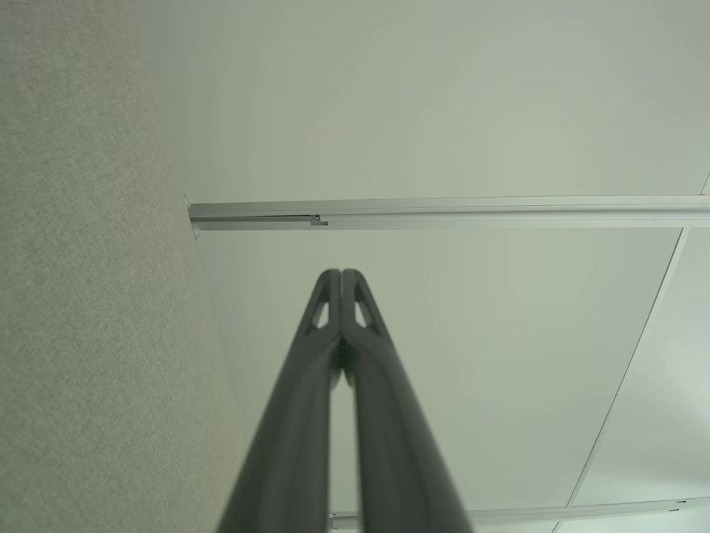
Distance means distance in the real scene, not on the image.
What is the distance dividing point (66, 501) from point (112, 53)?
29.3cm

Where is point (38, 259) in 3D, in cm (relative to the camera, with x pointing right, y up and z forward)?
(-16.5, 0.4, 18.2)

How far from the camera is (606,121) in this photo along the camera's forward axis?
65.5 centimetres

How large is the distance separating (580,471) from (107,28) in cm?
149.7

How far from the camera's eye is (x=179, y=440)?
0.325 m

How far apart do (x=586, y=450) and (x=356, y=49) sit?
1.240 metres

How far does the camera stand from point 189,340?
360mm

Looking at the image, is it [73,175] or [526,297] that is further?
[526,297]

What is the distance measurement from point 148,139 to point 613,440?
1.353 metres

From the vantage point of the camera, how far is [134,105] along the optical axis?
279 mm

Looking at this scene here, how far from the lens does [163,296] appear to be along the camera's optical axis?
1.025 ft

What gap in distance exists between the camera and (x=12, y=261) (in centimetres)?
16.6

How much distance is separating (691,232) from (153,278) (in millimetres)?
1006

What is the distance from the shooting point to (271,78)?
58.6cm

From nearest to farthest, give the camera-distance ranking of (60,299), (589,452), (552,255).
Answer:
(60,299)
(552,255)
(589,452)

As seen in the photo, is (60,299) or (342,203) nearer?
(60,299)

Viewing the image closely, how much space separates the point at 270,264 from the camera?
0.773 meters

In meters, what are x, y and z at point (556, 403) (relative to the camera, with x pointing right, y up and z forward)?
(0.542, -0.369, 0.984)

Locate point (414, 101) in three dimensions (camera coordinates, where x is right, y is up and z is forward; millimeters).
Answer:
(103, 285, 619)

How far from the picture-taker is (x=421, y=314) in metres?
0.845

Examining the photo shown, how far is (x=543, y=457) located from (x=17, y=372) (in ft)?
4.202

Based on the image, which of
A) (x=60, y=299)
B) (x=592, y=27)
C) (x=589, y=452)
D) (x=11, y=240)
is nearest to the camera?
(x=11, y=240)

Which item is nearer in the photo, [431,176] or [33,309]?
[33,309]
